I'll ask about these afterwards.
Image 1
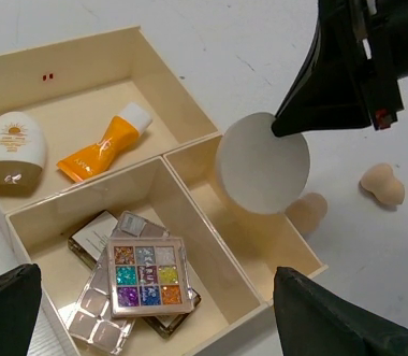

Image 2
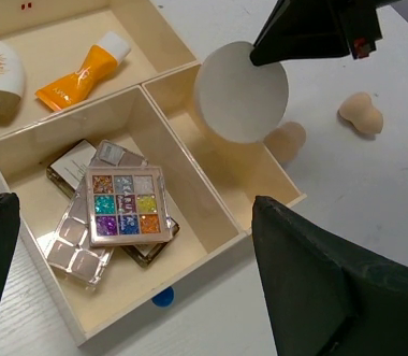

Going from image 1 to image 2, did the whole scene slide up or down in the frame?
Up
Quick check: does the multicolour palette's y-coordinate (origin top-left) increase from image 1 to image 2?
No
